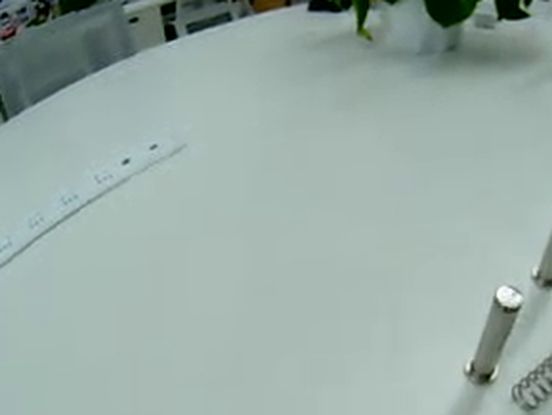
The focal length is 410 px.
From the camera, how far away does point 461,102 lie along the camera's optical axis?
423mm

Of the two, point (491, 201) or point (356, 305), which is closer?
point (356, 305)

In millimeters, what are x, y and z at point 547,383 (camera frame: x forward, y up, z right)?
(149, -84, 129)

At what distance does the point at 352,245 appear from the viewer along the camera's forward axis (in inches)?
10.19

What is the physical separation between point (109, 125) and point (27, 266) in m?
0.274

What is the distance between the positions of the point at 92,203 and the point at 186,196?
0.107 m

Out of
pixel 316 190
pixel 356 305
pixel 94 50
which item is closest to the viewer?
pixel 356 305

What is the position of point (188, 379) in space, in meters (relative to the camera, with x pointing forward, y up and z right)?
(0.200, -0.088, -0.051)

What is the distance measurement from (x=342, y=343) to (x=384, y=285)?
0.046 meters

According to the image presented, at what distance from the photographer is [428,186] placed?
298mm

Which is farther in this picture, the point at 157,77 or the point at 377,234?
the point at 157,77

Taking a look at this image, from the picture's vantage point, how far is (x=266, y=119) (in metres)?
0.440

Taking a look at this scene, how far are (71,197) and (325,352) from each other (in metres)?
0.319

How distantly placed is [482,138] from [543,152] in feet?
0.203

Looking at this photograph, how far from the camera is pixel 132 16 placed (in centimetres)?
225.7

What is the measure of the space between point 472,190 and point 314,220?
0.125m

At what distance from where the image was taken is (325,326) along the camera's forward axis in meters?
0.212

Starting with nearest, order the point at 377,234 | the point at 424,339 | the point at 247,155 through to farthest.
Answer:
the point at 424,339, the point at 377,234, the point at 247,155

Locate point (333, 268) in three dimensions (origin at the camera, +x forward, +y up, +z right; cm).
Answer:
(24.5, -3.7, 3.5)

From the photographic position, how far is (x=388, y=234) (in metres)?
0.261

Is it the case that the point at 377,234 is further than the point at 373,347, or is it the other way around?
the point at 377,234

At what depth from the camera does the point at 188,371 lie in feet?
0.668

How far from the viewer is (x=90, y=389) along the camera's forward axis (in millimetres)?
204
